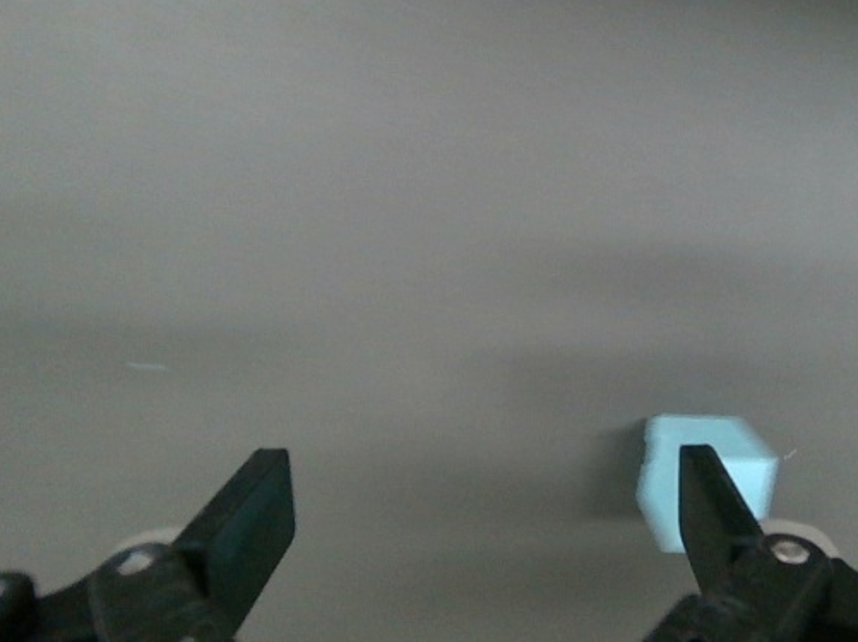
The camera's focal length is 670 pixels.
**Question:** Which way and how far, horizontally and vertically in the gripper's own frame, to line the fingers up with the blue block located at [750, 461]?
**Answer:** The in-plane displacement from the gripper axis to the blue block located at [750, 461] amounts to 14.3 cm right and 9.2 cm down.

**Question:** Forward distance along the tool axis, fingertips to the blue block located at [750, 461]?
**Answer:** To be level with the blue block located at [750, 461], the gripper must still advance 22.6 cm.

